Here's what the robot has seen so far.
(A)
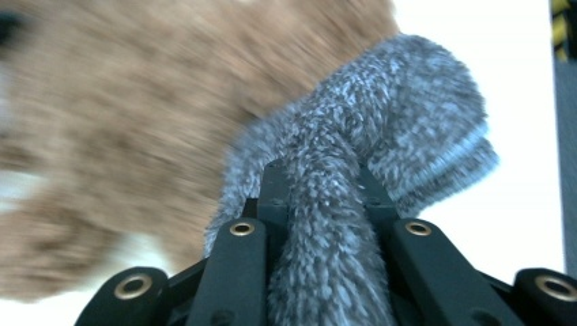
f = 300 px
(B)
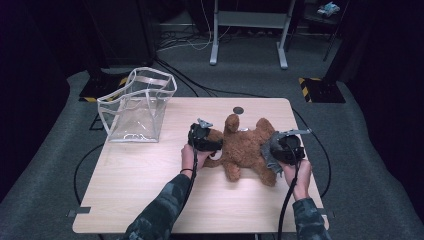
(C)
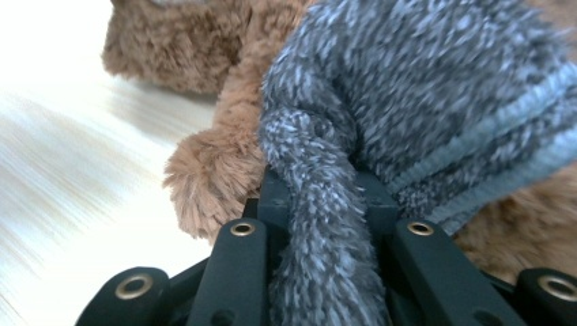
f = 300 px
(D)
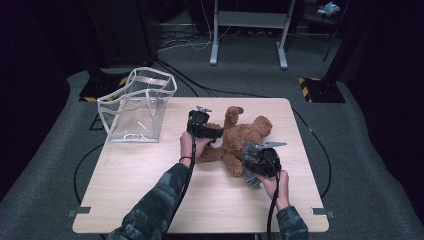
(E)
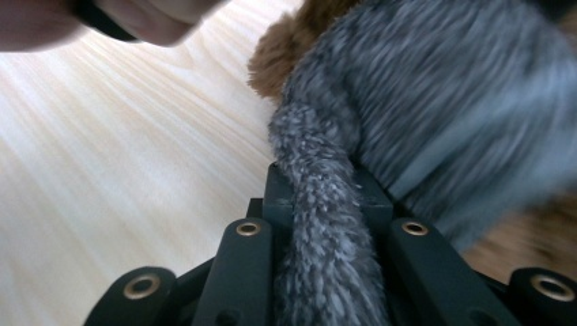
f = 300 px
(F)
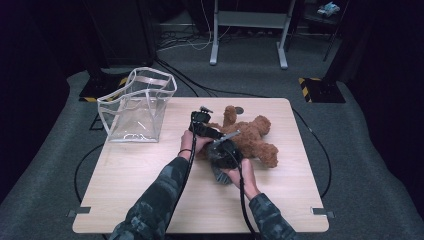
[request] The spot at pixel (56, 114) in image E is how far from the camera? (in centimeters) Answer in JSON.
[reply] {"answer_cm": 21.7}
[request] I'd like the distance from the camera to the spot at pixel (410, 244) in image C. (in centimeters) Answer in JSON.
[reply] {"answer_cm": 6.6}
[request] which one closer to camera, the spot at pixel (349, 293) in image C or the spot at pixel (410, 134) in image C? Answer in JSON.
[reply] {"answer": "spot at pixel (349, 293) in image C"}
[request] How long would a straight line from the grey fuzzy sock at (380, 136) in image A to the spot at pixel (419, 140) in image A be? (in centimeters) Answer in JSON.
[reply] {"answer_cm": 1.4}
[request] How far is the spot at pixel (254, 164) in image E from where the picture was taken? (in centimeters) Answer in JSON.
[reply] {"answer_cm": 18.0}
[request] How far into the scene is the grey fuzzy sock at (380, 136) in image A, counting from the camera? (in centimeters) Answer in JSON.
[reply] {"answer_cm": 10.7}
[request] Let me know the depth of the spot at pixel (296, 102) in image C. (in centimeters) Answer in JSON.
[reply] {"answer_cm": 9.4}
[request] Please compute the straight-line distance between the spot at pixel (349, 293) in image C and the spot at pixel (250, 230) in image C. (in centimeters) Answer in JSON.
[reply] {"answer_cm": 2.7}
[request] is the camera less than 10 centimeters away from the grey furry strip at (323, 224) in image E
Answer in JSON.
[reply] {"answer": true}
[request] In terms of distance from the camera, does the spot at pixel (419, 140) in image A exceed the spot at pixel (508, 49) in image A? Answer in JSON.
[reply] {"answer": false}
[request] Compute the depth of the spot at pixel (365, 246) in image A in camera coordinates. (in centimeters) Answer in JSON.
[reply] {"answer_cm": 6.7}
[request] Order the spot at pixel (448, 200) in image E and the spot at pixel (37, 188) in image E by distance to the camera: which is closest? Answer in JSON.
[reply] {"answer": "spot at pixel (448, 200) in image E"}
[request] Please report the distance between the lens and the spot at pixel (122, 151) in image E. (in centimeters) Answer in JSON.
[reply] {"answer_cm": 19.8}
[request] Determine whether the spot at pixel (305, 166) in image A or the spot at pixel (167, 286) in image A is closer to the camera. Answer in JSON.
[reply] {"answer": "spot at pixel (167, 286) in image A"}
